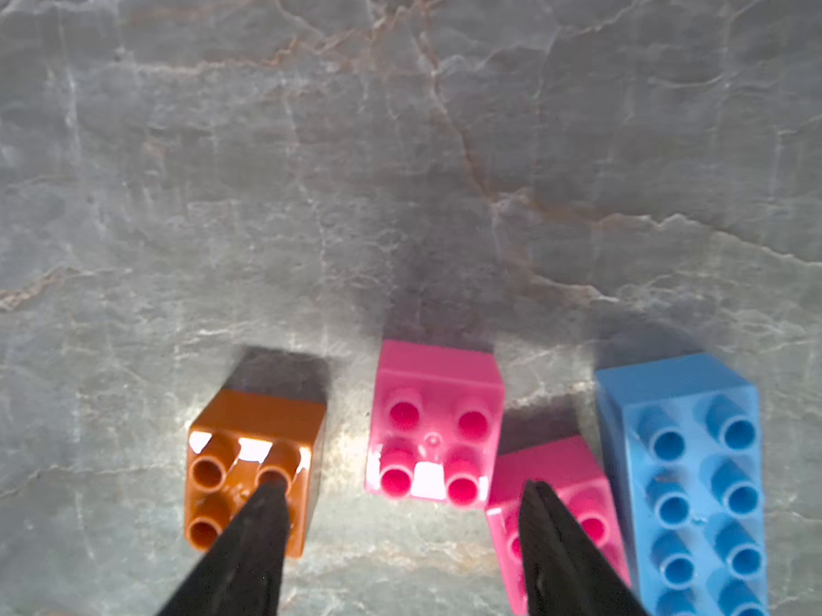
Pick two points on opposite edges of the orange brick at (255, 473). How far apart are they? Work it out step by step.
Physical span: about 3.1 cm
Opposite edges: (187, 467), (316, 479)
Apparent span = sqrt((316 - 187)^2 + (479 - 467)^2) = 130 px
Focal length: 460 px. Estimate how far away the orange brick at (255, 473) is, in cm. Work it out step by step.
Depth = focal length * physical span / apparent span = 460 * 3.1 / 130 = 11.0 cm
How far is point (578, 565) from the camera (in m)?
0.073
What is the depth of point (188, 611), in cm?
6.4
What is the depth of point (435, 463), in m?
0.112
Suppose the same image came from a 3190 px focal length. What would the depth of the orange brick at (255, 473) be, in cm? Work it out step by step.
Depth = focal length * physical span / apparent span = 3190 * 3.1 / 130 = 76.1 cm
